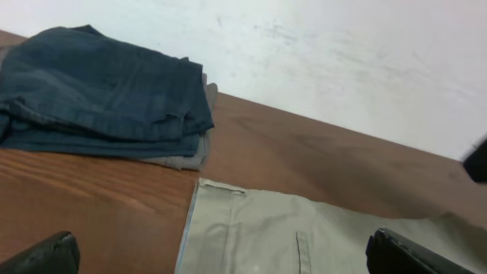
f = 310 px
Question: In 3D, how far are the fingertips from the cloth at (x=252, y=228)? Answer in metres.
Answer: It measures 0.248 metres.

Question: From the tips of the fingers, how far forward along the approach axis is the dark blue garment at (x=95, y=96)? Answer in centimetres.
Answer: 29.4 centimetres in the pointing direction.

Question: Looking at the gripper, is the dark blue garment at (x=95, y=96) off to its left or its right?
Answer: The dark blue garment at (x=95, y=96)? left.

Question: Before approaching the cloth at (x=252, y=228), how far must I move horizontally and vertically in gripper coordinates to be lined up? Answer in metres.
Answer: To line the gripper up with the cloth at (x=252, y=228) in its own frame, it should move 0.031 metres right and 0.162 metres down.

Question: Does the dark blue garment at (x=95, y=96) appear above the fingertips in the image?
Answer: Yes.

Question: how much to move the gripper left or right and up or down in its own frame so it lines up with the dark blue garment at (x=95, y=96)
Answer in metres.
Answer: It's 0.161 metres left and 0.049 metres down in the gripper's frame.

